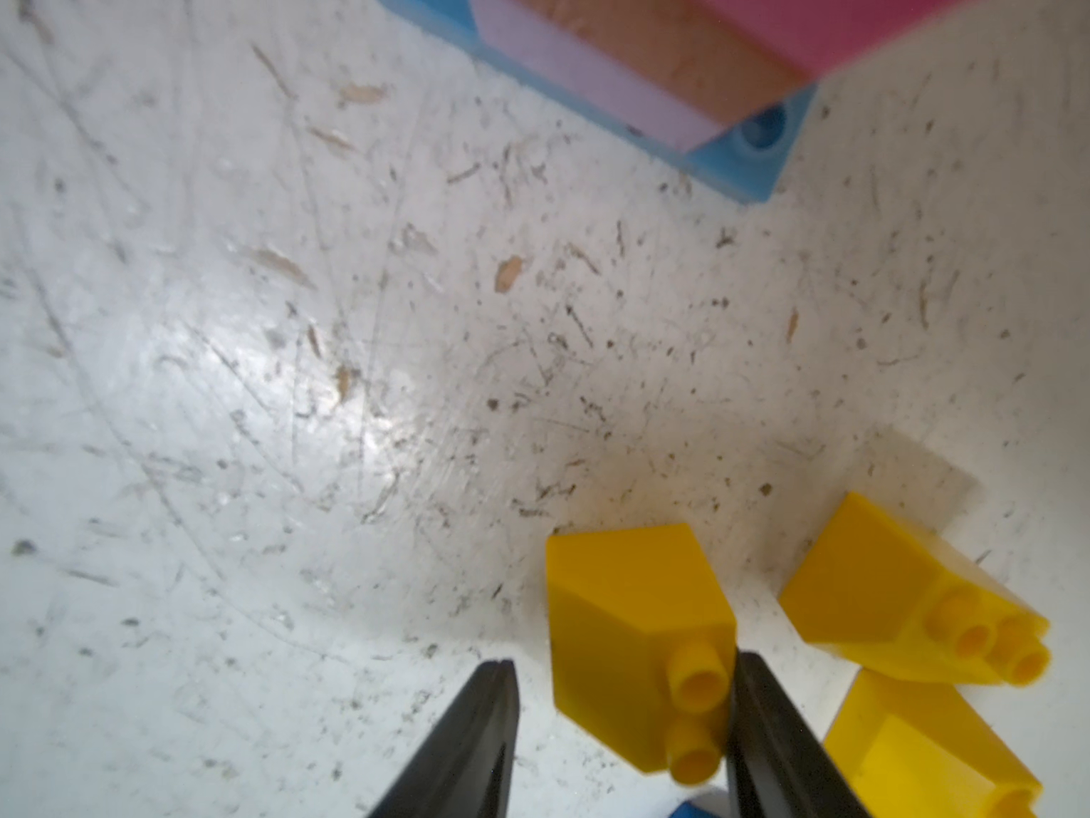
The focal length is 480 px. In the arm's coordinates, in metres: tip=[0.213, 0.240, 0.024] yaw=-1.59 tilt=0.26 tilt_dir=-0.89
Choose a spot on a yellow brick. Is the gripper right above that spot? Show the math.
Yellow brick: at (626, 628)
Where the gripper would land: (613, 690)
Offset right in the image ≈ 0.000 m
Offset up in the image ≈ 0.024 m
Image right, in the arm's axes = (cos(yaw), sin(yaw)) = (cos(-1.59), sin(-1.59)) = (-0.019, -1.000)
Image up, in the arm's axes = (-sin(yaw), cos(yaw)) = (1.000, -0.019)
Move = offset right * image right + offset up * image up = 0.000 * (-0.019, -1.000) + 0.024 * (1.000, -0.019) = (0.024, 0.000) m
Target = tip + move = (0.213, 0.240) + (0.024, 0.000) = (0.237, 0.240) m
Distance to move = sqrt(0.024^2 + 0.000^2) = 0.024 m
Lined up (within 0.02 m)? 0.024 >= 0.02, so no
